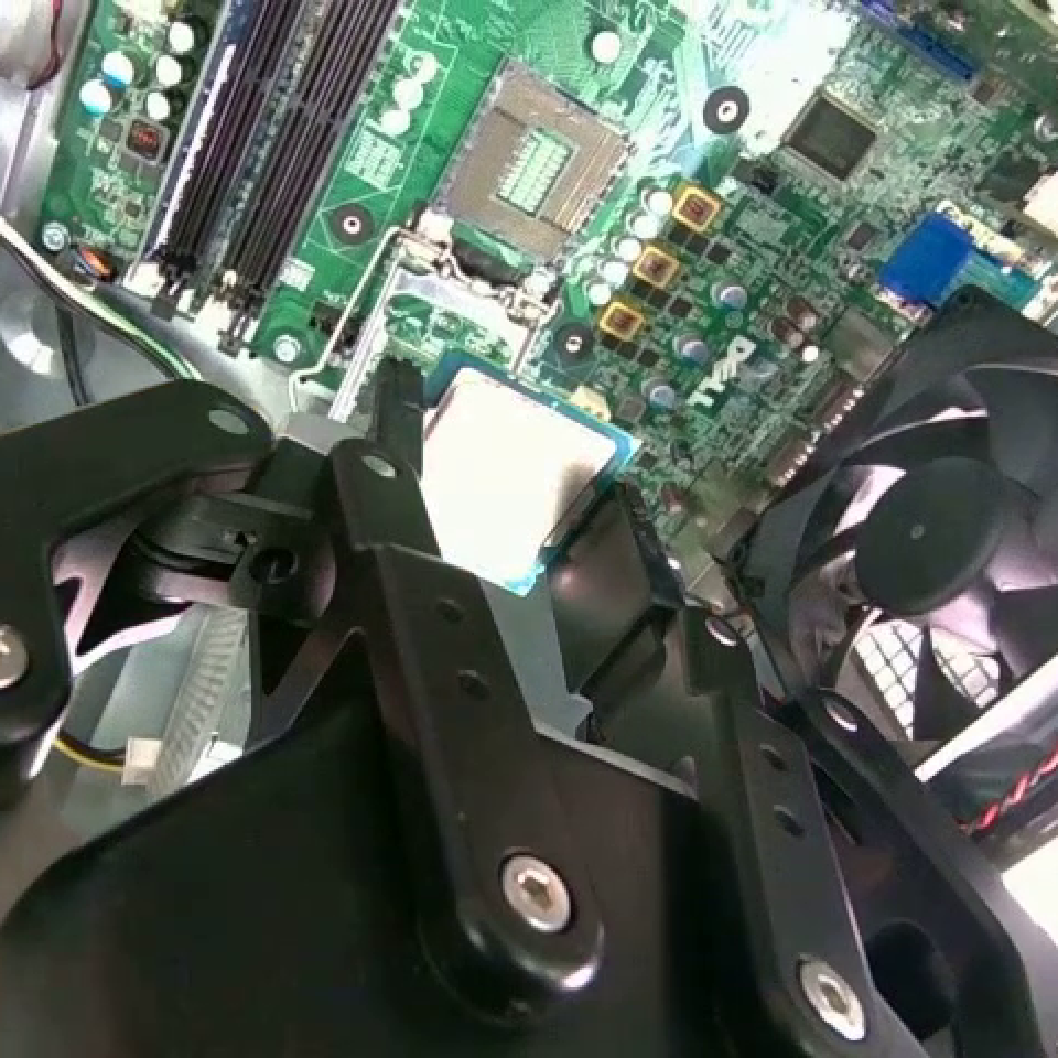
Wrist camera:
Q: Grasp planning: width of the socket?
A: About 40 mm across.
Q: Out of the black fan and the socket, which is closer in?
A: Going with the black fan.
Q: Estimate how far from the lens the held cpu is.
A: It's roughly 149 mm from the lens.
